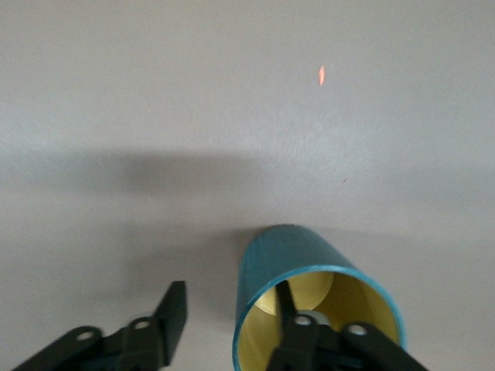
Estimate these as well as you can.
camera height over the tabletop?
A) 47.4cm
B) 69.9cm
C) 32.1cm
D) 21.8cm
D) 21.8cm
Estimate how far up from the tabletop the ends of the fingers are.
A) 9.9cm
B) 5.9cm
B) 5.9cm
